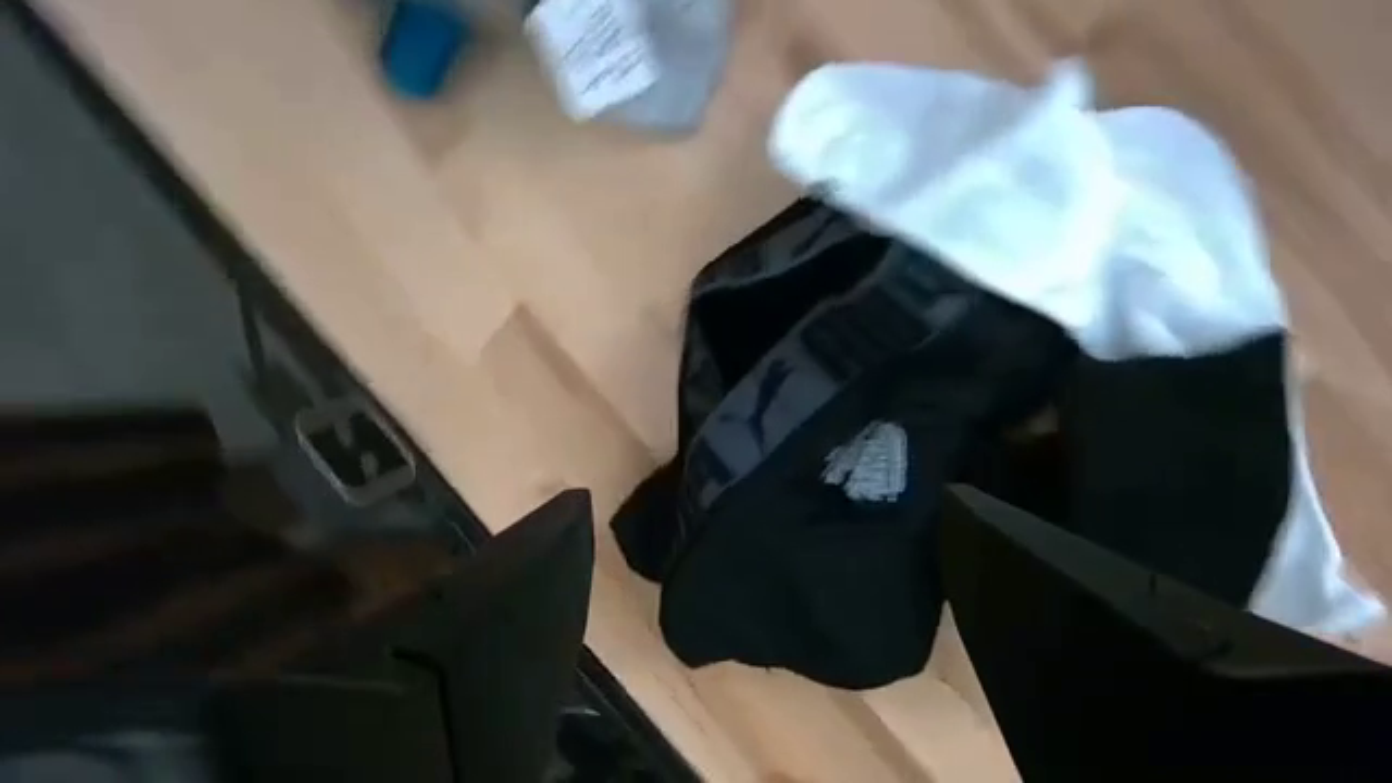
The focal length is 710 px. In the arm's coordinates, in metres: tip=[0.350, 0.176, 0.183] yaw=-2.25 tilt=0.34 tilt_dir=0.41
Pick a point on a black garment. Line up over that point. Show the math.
Black garment: pixel (838, 490)
Where the gripper would land: (868, 363)
Error right in the picture ≈ -0.009 m
Error up in the picture ≈ -0.049 m
Picture right, in the arm's axes = (cos(yaw), sin(yaw)) = (cos(-2.25), sin(-2.25)) = (-0.628, -0.778)
Picture up, in the arm's axes = (-sin(yaw), cos(yaw)) = (0.778, -0.628)
Move = error right × picture right + error up × picture up = -0.009 × (-0.628, -0.778) + (-0.049) × (0.778, -0.628) = (-0.032, 0.038) m
Goal = tip + move = (0.350, 0.176) + (-0.032, 0.038) = (0.318, 0.214) m
Distance to move = √((-0.032)² + 0.038²) = 0.050 m
Lined up before the move (within 0.02 m)? 0.050 ≥ 0.02, so no
